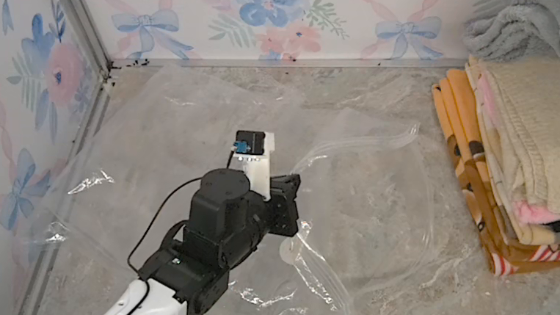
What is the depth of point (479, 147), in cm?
103.4
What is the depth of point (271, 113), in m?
1.14
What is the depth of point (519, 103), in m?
0.93
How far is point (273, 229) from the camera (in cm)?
74.3
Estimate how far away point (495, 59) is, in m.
0.91
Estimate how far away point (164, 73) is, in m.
1.22
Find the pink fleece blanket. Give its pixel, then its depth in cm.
(506, 174), 87.6 cm
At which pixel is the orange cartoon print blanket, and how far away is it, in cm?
(475, 180), 100.4 cm
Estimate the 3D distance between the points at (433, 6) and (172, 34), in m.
0.58
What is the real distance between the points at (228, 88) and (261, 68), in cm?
9.2
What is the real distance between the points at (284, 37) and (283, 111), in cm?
18.1
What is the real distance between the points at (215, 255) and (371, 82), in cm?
67.0
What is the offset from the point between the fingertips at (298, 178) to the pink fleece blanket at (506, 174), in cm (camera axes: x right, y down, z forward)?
32.8, -0.1, 5.4
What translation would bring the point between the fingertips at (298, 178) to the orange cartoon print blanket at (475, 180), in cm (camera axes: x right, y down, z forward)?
31.2, 2.4, 18.3
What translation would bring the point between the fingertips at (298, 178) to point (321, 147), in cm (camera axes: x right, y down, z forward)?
3.5, -4.7, 0.8
